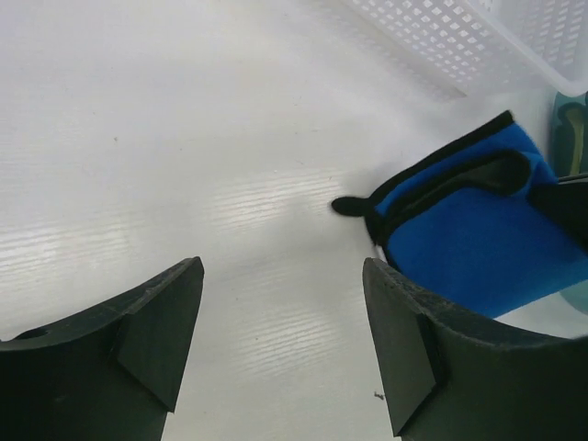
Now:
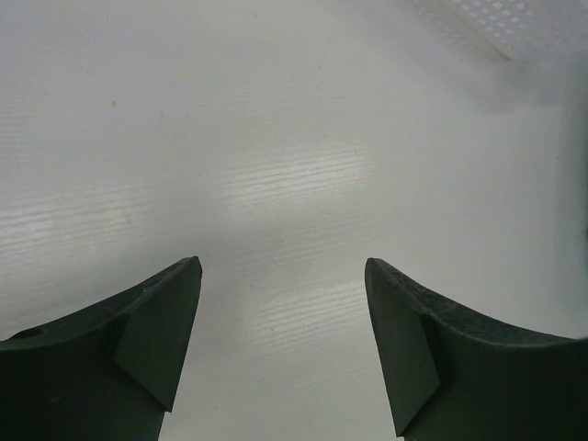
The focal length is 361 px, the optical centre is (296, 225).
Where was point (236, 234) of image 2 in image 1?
[223, 252]
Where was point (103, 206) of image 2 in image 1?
[105, 228]
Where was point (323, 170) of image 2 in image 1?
[301, 194]
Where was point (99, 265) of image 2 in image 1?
[100, 281]
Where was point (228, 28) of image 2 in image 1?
[216, 73]
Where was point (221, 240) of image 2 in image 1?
[210, 257]
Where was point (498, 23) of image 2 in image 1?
[452, 66]
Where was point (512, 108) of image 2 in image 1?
hidden
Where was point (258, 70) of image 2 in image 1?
[242, 108]
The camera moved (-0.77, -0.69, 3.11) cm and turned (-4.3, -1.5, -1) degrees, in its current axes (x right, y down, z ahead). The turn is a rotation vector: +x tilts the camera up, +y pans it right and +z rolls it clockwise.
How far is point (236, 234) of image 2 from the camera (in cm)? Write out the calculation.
In image 1: (223, 252)
Lens distortion: small
With the camera's turn undone = (223, 252) rotated by (4.3, 1.5, 1) degrees = (233, 224)
Shift in y = 224 - 234 = -10 px
Pixels from centre = 224 - 225 = -1 px
Depth = (focal length × move down - pixels from centre × move ahead) / shift = (361 × (-0.69) - (-1) × 3.11) / (-10) = (-249.09 - (-3.11)) / (-10) = -245.98 / (-10) = 24.6 cm
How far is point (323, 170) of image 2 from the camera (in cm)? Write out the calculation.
In image 1: (301, 194)
Lens distortion: small
With the camera's turn undone = (301, 194) rotated by (4.3, 1.5, 1) degrees = (311, 167)
Shift in x = 311 - 323 = -12 px
Pixels from centre = 311 - 296 = 15 px
Depth = (focal length × move right - pixels from centre × move ahead) / shift = (361 × (-0.77) - 15 × 3.11) / (-12) = (-277.97 - 46.65) / (-12) = -324.62 / (-12) = 27.1 cm
